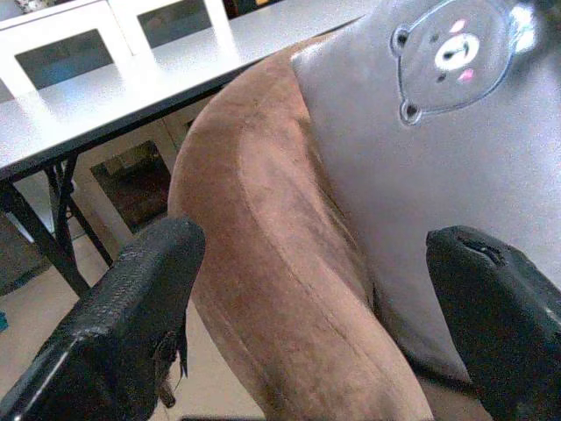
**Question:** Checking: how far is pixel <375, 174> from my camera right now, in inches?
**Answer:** about 13.0 in

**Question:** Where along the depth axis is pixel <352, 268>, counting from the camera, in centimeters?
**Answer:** about 40.2 cm

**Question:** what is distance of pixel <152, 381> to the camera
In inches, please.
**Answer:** about 2.8 in

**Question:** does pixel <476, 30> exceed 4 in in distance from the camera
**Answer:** yes

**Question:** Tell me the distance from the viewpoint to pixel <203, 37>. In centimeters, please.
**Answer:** about 100.0 cm

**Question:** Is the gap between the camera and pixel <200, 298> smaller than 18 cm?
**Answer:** no

